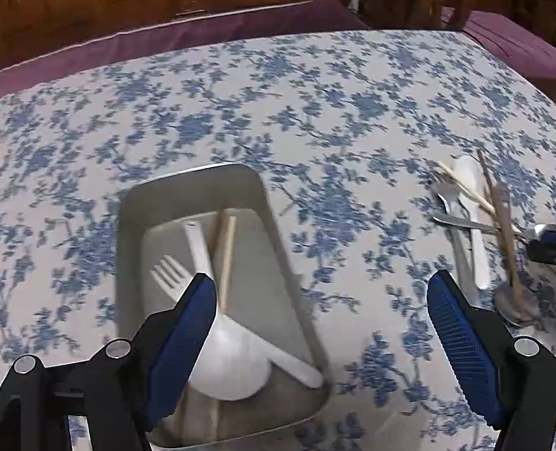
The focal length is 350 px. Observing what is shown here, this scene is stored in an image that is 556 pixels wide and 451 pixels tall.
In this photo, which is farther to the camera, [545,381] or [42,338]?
[42,338]

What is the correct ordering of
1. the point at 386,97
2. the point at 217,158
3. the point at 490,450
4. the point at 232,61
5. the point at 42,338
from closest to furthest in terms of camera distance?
1. the point at 490,450
2. the point at 42,338
3. the point at 217,158
4. the point at 386,97
5. the point at 232,61

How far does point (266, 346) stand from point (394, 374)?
9.3 cm

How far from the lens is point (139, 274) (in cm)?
28.4

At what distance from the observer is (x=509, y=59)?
0.77m

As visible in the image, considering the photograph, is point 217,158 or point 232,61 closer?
point 217,158

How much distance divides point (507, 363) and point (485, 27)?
129.8 centimetres

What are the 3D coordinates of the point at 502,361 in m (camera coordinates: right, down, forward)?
(0.054, 0.036, 0.070)

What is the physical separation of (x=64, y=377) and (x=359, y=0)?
1223mm

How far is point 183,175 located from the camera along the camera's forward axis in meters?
0.29

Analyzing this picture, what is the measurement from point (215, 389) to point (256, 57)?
1.702ft

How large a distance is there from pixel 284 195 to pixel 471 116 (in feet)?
0.99

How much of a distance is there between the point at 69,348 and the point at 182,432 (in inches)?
4.70

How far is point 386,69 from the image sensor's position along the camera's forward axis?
0.51 m

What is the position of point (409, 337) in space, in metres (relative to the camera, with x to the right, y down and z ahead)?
(0.097, 0.087, 0.246)

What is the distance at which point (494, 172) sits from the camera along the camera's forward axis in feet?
1.15

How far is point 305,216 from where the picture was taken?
1.073ft

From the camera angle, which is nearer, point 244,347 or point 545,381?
point 545,381

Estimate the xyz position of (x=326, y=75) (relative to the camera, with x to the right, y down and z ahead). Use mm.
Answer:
(71, -228, 500)

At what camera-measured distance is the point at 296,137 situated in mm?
401

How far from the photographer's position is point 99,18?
987 mm

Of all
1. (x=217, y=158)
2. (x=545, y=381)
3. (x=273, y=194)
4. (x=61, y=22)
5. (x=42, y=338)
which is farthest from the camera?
(x=61, y=22)

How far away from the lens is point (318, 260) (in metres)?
0.29
